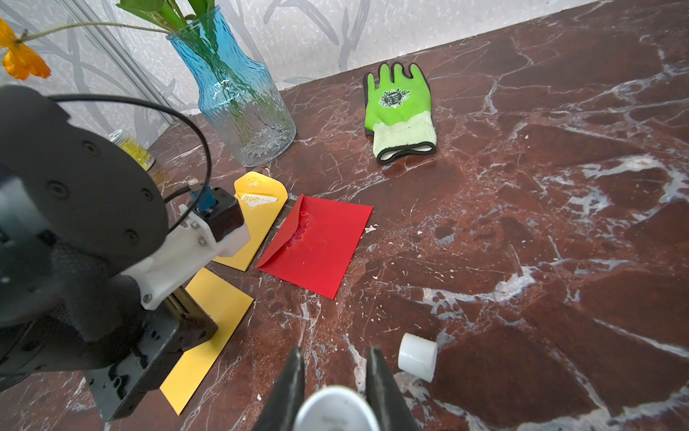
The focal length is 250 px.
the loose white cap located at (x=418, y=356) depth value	0.17 metres
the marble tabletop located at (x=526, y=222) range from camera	0.23 metres
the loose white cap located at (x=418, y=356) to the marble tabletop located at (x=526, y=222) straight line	0.15 metres
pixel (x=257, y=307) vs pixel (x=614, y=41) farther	pixel (x=614, y=41)
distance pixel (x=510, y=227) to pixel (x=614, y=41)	0.31 metres
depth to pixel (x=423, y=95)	0.37 metres
